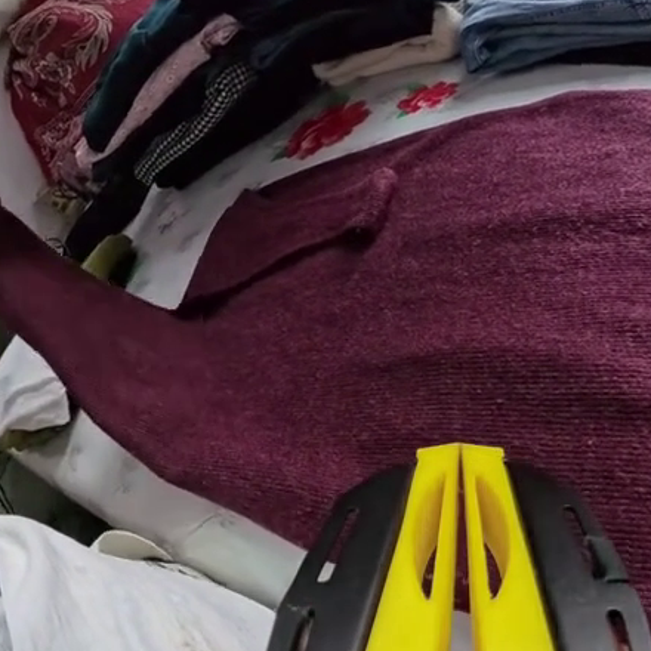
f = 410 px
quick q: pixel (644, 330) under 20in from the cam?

Yep.

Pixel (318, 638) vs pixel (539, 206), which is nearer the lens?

Pixel (318, 638), it seems.

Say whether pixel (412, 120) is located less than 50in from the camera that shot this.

Yep.

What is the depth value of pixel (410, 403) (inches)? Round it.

11in from the camera.

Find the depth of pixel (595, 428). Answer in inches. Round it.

It's roughly 7in from the lens.

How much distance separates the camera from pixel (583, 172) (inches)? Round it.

The depth is 12in.

